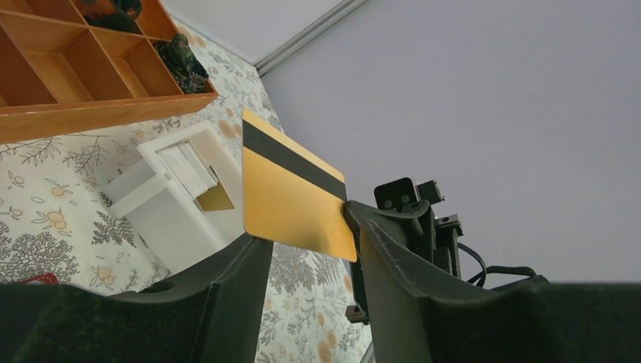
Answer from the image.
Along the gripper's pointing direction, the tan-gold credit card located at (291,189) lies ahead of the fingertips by 10 mm.
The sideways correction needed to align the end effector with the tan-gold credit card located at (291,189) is 11 mm left.
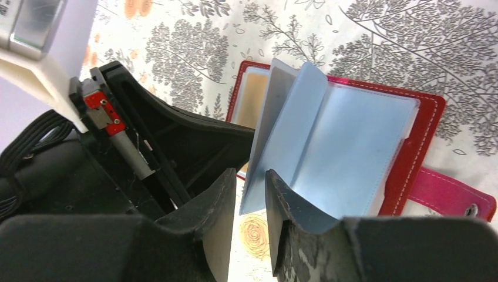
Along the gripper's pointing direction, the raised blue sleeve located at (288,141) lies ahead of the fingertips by 25 mm.
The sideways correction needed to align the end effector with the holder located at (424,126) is 105 mm right.
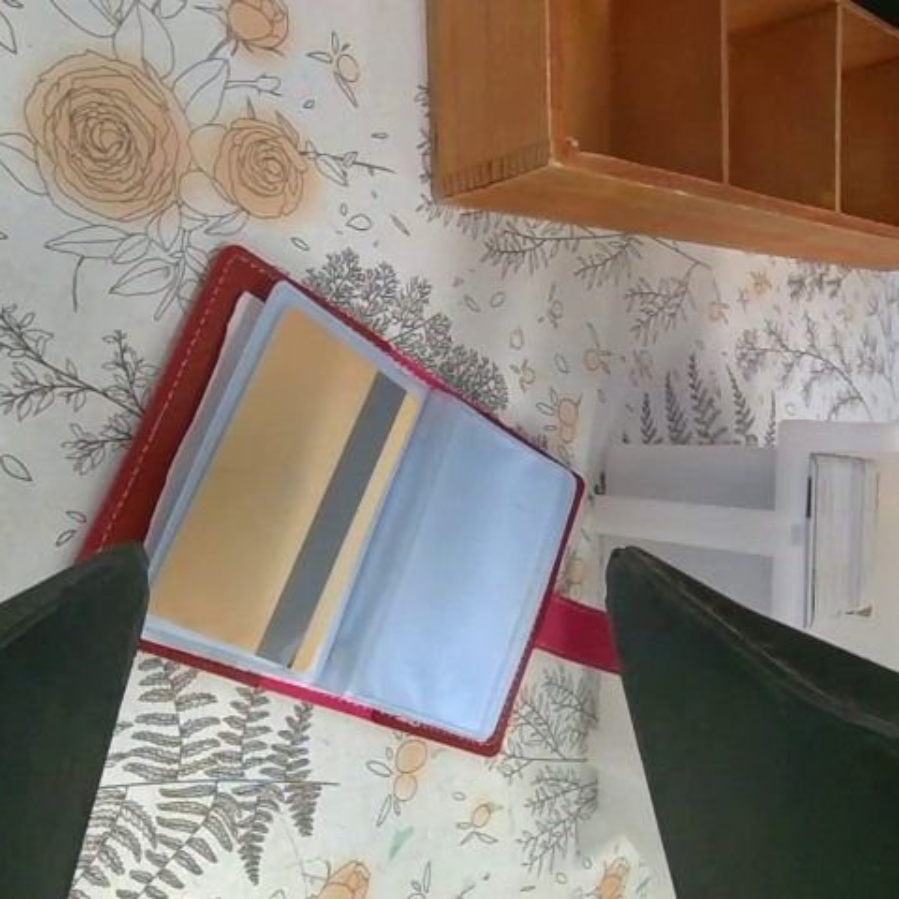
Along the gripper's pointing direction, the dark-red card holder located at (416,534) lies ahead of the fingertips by 57 mm.
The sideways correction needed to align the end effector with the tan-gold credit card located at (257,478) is 32 mm left.
